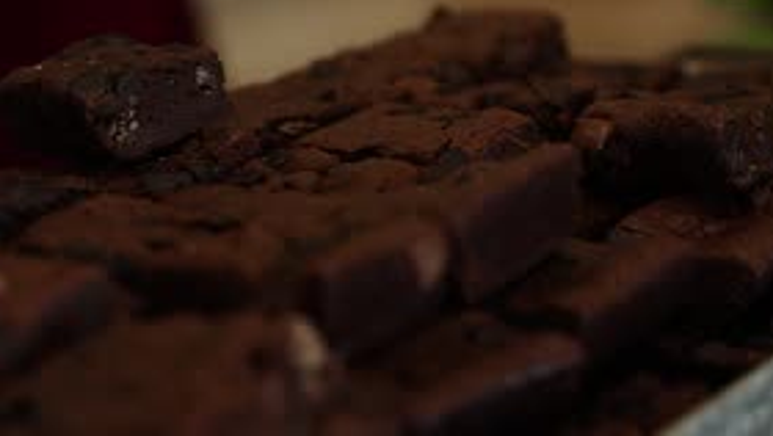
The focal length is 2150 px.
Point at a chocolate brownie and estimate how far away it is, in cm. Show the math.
Pixel: (164, 249)
Edges: (31, 227), (271, 266)
Apparent span = √((271 - 31)² + (266 - 227)²) = 243 px
True span ≈ 6.1 cm
Depth = focal length · true span / apparent span = 2150 · 6.1 / 243 = 54.0 cm
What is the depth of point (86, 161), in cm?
60.6
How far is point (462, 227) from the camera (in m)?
0.53
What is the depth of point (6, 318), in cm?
50.8
